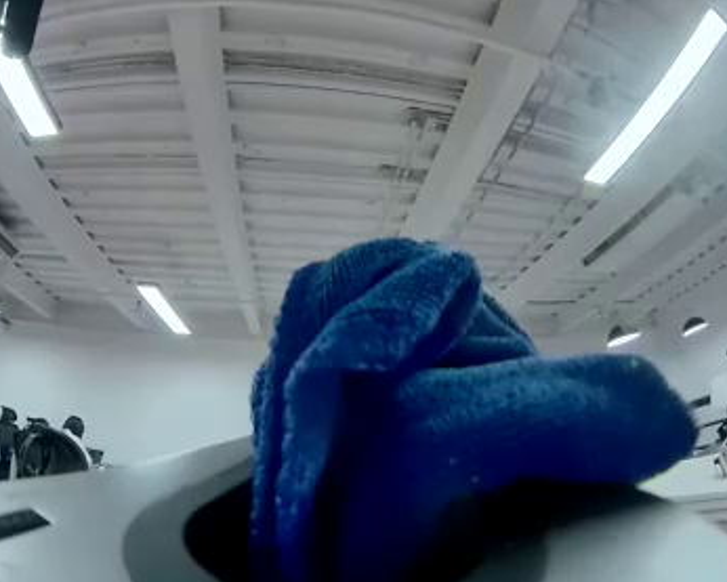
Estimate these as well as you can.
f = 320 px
> need distance the cloth at pixel (414, 402) to pixel (196, 9)
I need it in meters.
Around 1.66 m, point to point.
> nearer the camera? the cloth at pixel (414, 402) or pixel (614, 106)
The cloth at pixel (414, 402) is closer.
> Give the depth of pixel (112, 242) relative to the camera. I need it in meters.
Around 2.62 m.
> the depth at pixel (454, 125)? I need it in meters.
It's roughly 1.79 m from the lens.
> Does the camera see pixel (583, 341) at a greater distance than pixel (410, 114)?
Yes.
> Give me the depth of pixel (196, 9). I need it in meters.
Close to 0.95 m.
